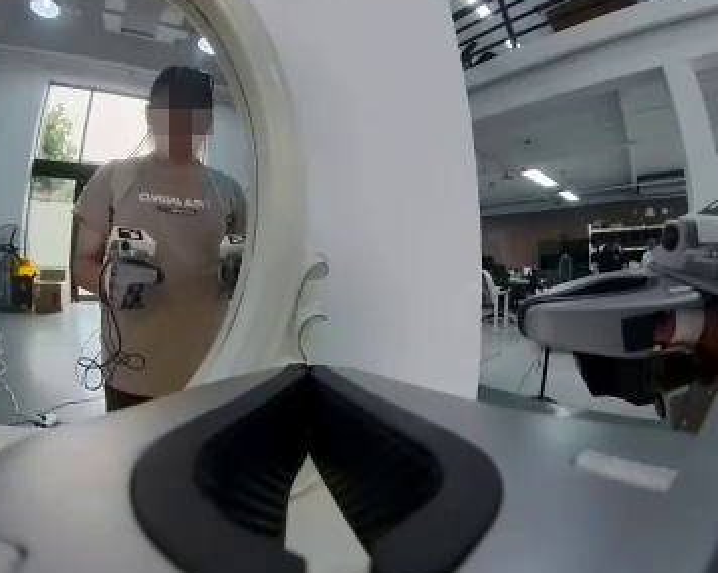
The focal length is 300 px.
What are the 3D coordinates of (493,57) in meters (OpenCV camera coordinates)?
(1.229, -1.860, 2.076)

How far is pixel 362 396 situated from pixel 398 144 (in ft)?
1.75

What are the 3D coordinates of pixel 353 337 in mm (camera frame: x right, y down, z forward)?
(-7, 81, 488)

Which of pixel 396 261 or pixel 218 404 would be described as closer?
pixel 218 404

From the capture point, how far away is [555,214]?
5.85 metres

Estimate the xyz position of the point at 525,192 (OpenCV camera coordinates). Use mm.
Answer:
(3344, -1721, 5605)

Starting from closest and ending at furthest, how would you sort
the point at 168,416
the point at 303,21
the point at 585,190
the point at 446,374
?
the point at 168,416, the point at 303,21, the point at 446,374, the point at 585,190

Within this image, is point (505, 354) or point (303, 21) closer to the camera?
point (303, 21)

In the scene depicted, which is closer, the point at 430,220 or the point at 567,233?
the point at 430,220

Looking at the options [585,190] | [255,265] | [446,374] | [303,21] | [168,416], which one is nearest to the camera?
[168,416]

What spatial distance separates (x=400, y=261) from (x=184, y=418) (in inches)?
19.93

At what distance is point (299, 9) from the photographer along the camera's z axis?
0.35 meters

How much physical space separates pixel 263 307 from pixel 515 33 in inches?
134.60

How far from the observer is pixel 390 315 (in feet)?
1.79

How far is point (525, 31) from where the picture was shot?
2036 mm

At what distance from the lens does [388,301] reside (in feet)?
1.76

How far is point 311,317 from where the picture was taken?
1.134 feet

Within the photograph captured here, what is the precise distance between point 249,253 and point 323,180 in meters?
0.18

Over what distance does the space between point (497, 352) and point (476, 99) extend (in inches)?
132.36

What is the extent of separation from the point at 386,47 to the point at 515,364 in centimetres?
417.2

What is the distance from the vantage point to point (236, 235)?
11.72 inches

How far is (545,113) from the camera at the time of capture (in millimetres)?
2299

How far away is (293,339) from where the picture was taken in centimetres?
33.8
